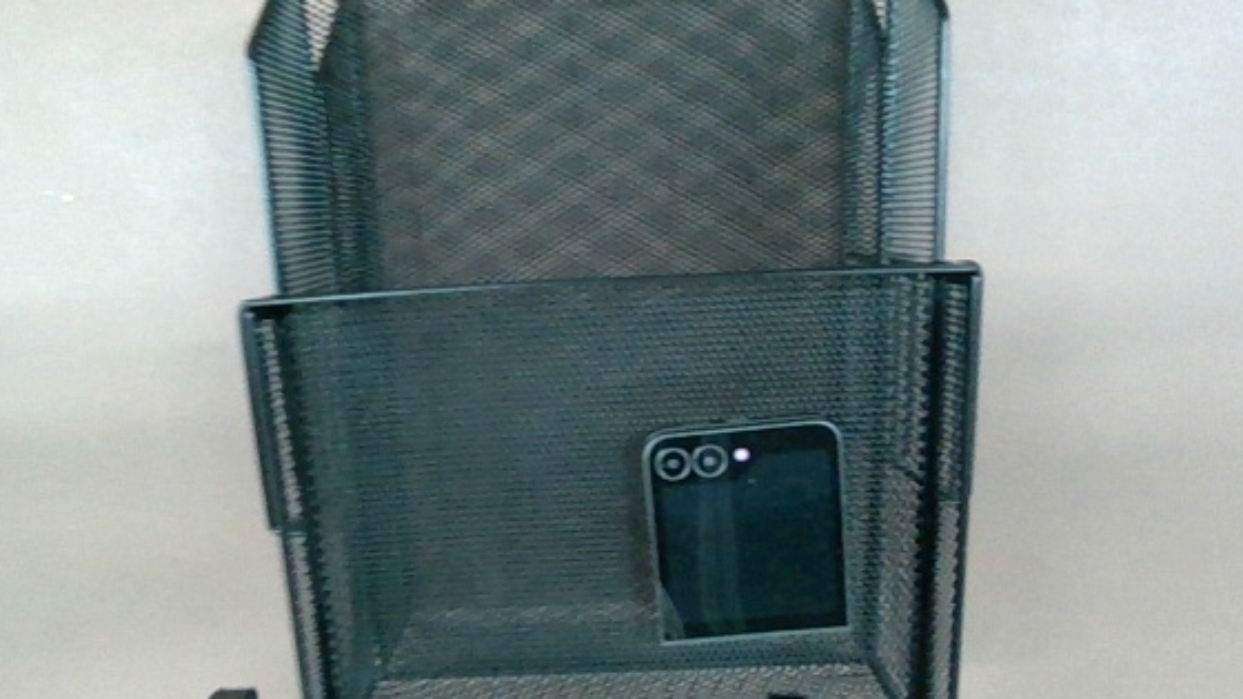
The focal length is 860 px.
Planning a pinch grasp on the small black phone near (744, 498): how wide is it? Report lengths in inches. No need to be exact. 3
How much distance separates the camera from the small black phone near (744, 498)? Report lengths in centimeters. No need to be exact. 31
